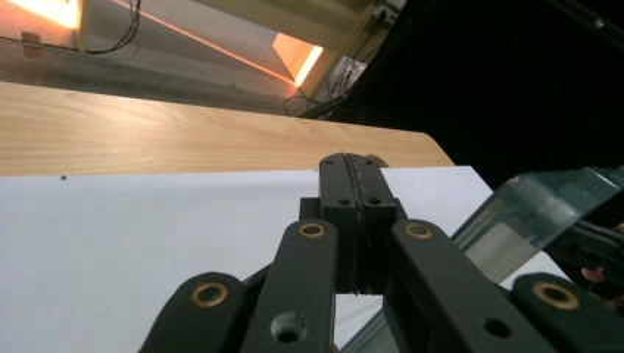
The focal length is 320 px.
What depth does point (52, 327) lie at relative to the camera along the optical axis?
0.140 m

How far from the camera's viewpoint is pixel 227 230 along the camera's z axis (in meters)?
0.221

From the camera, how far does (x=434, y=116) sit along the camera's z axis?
130.5 centimetres

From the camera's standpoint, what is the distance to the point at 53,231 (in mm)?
164

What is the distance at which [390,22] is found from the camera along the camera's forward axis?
1.727 metres

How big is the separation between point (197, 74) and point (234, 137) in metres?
1.400

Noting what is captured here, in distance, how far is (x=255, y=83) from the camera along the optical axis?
1.783 meters

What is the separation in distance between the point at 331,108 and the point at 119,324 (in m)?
1.567

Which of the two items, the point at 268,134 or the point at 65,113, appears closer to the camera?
the point at 65,113

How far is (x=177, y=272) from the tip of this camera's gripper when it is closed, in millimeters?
122

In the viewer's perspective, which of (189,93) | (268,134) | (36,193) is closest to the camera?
(36,193)

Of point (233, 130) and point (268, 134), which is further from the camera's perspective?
point (268, 134)

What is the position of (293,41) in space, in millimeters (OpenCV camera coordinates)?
(-118, -868, 2052)

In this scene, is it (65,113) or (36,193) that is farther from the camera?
(65,113)

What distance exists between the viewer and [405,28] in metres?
1.357

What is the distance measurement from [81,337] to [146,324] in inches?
1.04

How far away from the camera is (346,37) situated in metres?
1.720

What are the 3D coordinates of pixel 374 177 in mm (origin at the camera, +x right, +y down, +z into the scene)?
(20, 0, 102)

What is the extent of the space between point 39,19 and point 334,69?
1.363 metres

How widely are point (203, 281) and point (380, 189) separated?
0.055 m

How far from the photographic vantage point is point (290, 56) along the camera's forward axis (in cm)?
209.3

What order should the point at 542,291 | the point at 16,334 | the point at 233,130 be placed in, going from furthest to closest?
the point at 233,130 → the point at 16,334 → the point at 542,291

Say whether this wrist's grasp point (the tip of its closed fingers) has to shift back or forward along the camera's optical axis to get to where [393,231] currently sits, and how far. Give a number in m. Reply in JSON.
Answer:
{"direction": "back", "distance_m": 0.039}

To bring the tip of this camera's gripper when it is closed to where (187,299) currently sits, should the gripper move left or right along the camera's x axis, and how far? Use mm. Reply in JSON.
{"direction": "left", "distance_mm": 31}

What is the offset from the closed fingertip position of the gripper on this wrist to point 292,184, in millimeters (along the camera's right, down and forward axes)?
(-27, 0, 175)

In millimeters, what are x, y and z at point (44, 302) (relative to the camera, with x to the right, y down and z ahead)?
(-121, 57, 144)

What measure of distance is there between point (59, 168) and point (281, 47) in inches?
83.61
